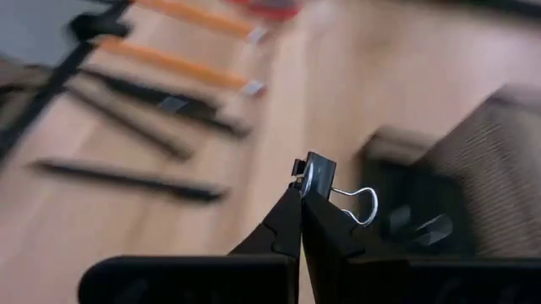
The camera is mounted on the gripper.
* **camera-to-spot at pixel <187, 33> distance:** 12.1 in
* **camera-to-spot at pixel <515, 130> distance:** 6.9 in
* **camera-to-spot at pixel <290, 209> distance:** 3.3 in
